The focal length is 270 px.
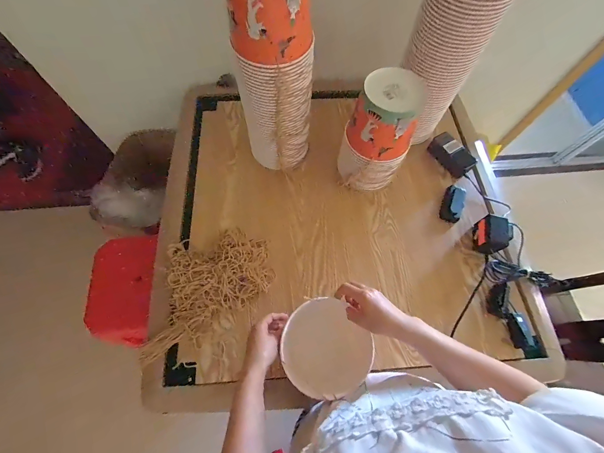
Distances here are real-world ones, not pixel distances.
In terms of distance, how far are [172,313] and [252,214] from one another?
0.959ft

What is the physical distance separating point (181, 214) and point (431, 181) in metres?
0.69

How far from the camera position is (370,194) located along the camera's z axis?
74.6 cm

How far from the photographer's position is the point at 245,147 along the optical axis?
0.79m

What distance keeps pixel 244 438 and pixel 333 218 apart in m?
0.49

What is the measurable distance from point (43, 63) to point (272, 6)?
1.989 ft

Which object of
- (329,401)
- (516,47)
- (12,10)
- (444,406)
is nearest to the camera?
(444,406)

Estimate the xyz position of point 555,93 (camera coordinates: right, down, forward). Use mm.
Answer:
(1287, -678, 1381)

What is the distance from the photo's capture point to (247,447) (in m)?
0.38

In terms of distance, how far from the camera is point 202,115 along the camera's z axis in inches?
33.39

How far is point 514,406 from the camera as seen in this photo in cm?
27.8

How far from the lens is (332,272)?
665 mm

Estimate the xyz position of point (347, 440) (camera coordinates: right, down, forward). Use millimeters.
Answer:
(47, 224, 284)

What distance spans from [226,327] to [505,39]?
1.86 meters

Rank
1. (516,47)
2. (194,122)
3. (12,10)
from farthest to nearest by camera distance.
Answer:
(516,47) → (194,122) → (12,10)

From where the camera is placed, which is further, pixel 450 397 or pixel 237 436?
pixel 237 436

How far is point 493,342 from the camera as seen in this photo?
62.1 cm

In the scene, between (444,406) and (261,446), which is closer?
(444,406)

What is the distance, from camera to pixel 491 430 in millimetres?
248

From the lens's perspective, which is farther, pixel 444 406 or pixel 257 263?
pixel 257 263

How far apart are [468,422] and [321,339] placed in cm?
37.2

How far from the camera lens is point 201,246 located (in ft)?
2.19

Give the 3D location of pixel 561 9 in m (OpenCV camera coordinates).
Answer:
(1.014, -0.848, 1.060)
